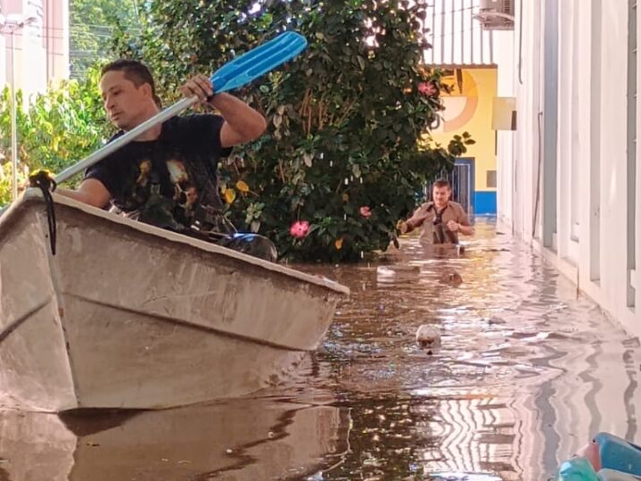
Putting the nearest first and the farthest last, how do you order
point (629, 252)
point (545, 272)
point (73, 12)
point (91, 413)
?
point (91, 413)
point (629, 252)
point (545, 272)
point (73, 12)

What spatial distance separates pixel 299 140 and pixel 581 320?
6115 millimetres

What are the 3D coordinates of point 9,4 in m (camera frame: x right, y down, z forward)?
(-9.38, -7.12, 42.66)

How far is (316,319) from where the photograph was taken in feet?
23.6

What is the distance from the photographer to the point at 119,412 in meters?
6.08

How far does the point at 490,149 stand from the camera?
37008 millimetres

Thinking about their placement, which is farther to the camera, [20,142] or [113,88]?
[20,142]

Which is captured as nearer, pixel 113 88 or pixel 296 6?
pixel 113 88

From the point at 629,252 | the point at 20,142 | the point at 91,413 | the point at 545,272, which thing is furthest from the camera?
the point at 20,142

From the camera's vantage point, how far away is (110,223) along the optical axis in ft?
18.8

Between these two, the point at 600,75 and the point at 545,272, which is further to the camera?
the point at 545,272

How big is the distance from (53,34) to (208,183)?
41614 mm

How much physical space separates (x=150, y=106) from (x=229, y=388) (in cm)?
144

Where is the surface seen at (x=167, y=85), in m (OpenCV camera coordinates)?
(-1.73, -1.75, 16.01)

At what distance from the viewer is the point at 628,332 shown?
29.5 feet

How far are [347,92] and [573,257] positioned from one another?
3264mm

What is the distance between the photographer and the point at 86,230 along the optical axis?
569 centimetres

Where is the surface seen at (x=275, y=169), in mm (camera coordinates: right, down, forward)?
(-497, -794, 15806)

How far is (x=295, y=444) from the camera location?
530 cm

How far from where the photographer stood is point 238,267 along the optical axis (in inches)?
246

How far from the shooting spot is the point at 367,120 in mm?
15840

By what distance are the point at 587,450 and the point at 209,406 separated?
7.17ft

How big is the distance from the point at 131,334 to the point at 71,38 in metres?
58.9
